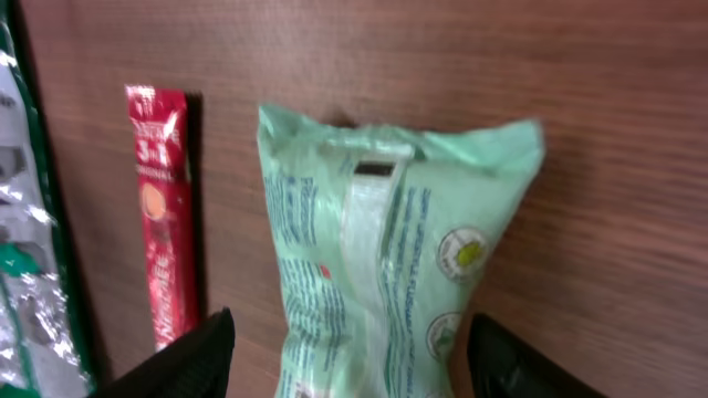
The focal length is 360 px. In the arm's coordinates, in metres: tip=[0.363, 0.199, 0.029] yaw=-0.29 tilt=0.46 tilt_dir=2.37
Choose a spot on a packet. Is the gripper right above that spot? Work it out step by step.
Packet: pixel (156, 104)
Spot straight below the gripper: (394, 273)
Offset right in the image ~ -0.103 m
Offset up in the image ~ 0.060 m
Image right, in the arm's axes = (cos(yaw), sin(yaw)) = (cos(-0.29), sin(-0.29)) = (0.958, -0.286)
Image up, in the arm's axes = (-sin(yaw), cos(yaw)) = (0.286, 0.958)
Move = offset right * image right + offset up * image up = -0.103 * (0.958, -0.286) + 0.060 * (0.286, 0.958) = (-0.082, 0.087) m
Goal = tip + move = (0.363, 0.199) + (-0.082, 0.087) = (0.281, 0.286) m
Length of the move = sqrt((-0.082)**2 + 0.087**2) = 0.120 m
Lined up (within 0.02 m)? 0.120 >= 0.02, so no
